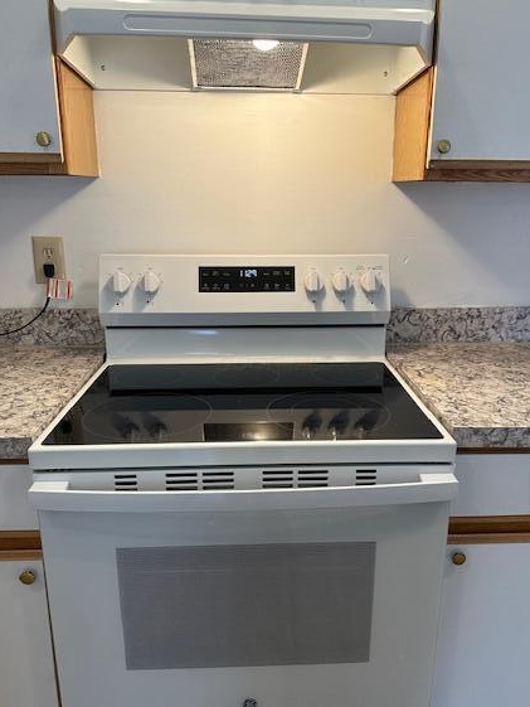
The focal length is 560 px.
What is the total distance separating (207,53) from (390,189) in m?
0.56

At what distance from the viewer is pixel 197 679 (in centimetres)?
107

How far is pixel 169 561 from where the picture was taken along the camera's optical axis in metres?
1.00

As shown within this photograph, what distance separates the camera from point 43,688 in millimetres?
1118

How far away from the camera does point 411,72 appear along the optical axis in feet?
4.08

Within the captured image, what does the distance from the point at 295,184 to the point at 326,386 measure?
1.83 ft

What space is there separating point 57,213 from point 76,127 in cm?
28

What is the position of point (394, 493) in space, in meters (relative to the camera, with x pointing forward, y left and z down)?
(0.95, -0.22, 0.24)

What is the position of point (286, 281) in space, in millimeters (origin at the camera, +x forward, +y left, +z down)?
(1375, -53, -176)

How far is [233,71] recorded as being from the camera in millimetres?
1323

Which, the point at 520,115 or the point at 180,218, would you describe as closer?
the point at 520,115

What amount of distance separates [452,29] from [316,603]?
1148 mm

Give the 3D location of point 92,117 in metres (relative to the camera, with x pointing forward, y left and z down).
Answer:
(1.39, 0.42, -0.58)

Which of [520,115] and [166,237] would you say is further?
[166,237]

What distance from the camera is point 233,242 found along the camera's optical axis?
150 centimetres

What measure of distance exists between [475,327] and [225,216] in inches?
29.7

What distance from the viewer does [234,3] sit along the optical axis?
1061 millimetres

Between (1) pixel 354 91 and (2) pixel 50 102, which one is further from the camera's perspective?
(1) pixel 354 91

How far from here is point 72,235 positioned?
4.83 ft

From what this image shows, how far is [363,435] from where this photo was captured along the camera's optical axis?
101 cm

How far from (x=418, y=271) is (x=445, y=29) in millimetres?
596
